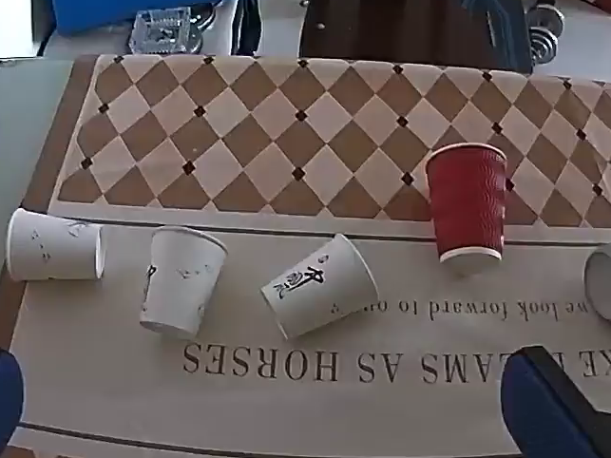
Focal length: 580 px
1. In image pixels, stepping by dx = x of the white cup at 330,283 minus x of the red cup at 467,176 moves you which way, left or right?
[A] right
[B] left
B
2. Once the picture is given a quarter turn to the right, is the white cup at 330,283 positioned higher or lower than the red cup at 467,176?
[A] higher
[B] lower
A
